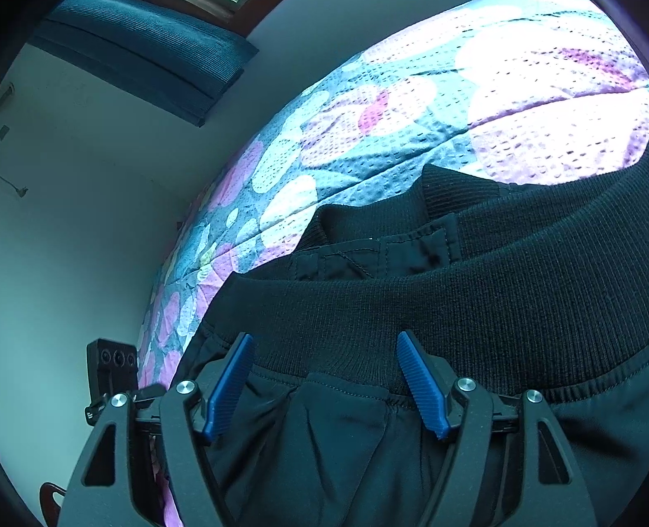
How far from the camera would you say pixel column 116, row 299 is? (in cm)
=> I'd say 77.7 cm.
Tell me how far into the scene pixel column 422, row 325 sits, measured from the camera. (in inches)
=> 4.1 in, roughly.
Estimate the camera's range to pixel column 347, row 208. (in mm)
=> About 175 mm.
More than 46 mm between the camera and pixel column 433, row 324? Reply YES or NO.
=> YES
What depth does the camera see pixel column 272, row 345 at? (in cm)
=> About 16.1 cm from the camera.
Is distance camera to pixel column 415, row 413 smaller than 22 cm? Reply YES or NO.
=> YES
